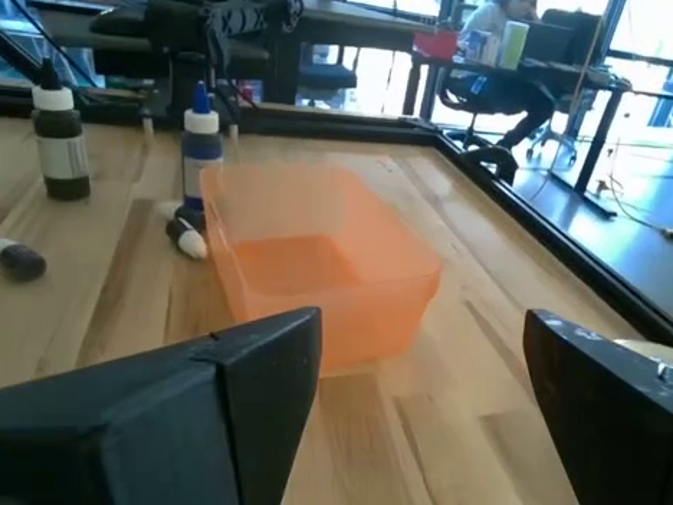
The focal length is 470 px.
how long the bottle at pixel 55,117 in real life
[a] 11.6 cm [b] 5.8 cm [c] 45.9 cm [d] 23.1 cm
[a]
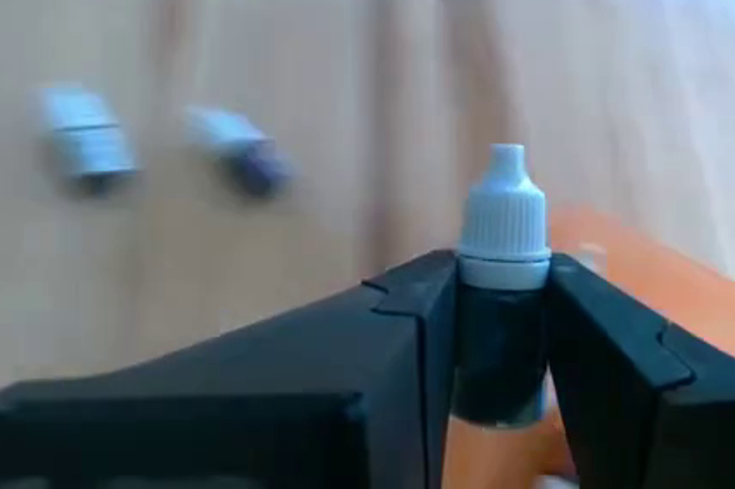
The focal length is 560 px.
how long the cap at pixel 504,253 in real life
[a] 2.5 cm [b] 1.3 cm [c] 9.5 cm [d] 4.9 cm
[a]
